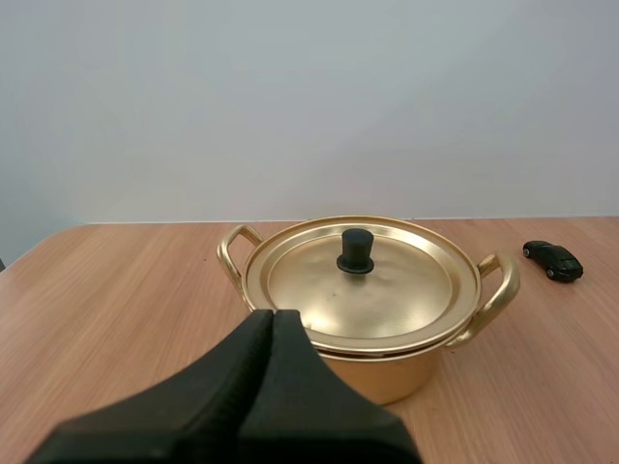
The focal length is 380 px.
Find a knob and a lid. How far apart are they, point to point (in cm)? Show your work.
Knob: pixel (353, 261), depth: about 26.5 cm
Lid: pixel (377, 285), depth: about 25.4 cm
Difference across the image: about 2.2 cm
Depth difference = 26.5 - 25.4 = 1.1 cm
Straight-line distance = sqrt(difference across the image^2 + depth difference^2) = sqrt(2.2^2 + 1.1^2) = 2.5 cm
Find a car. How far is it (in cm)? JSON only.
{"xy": [562, 266], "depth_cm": 37.1}
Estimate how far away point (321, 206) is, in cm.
49.2
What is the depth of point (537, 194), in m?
0.483
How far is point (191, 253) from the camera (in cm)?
43.8
